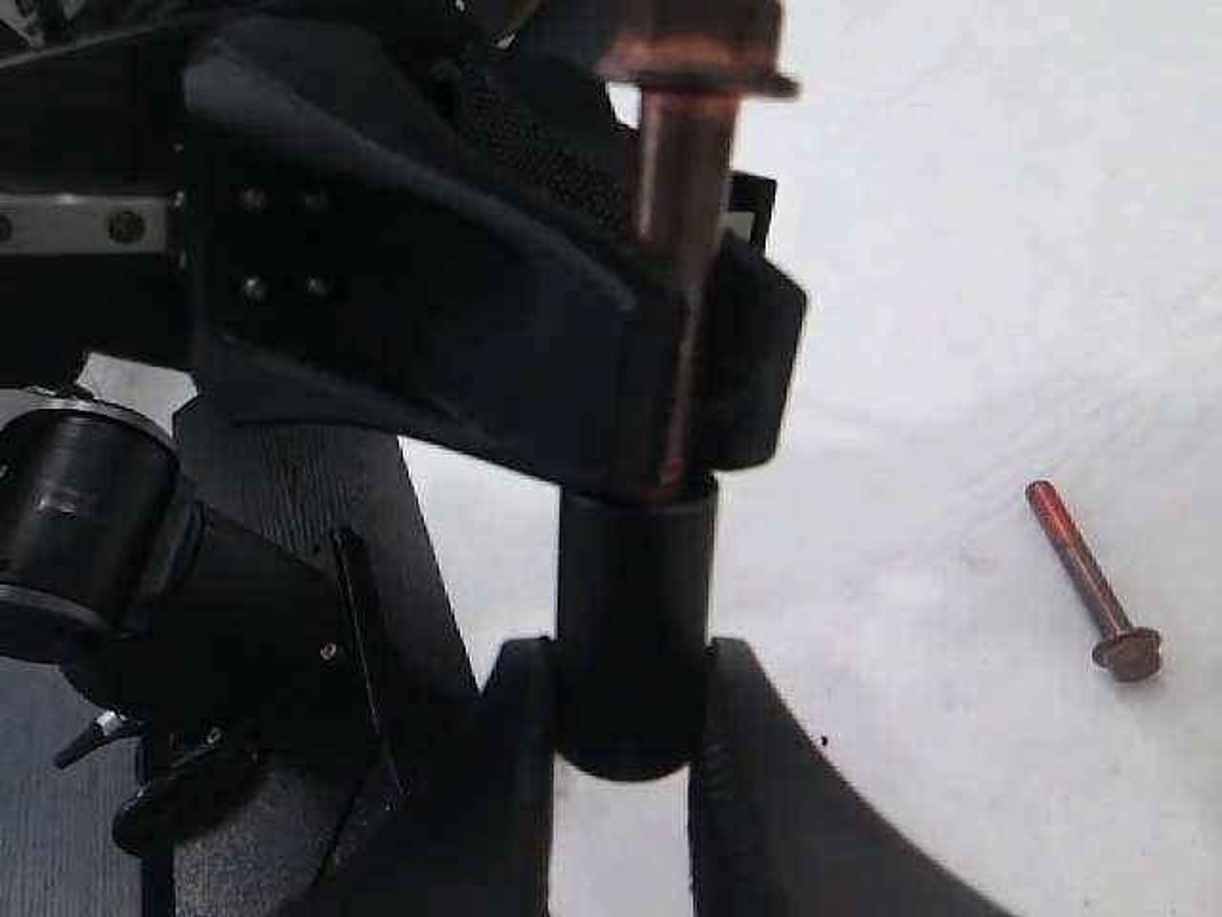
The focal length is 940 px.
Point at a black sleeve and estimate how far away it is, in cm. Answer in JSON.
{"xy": [634, 608], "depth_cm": 9.9}
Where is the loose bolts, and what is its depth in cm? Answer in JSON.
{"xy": [1093, 587], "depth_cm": 30.5}
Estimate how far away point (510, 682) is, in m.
0.10
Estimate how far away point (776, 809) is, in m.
0.08
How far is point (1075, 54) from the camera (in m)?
0.44
